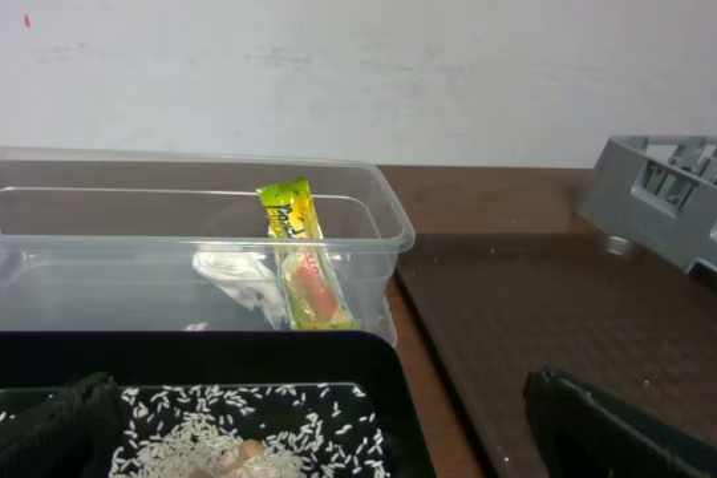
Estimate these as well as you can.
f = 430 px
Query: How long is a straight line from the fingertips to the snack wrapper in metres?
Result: 0.18
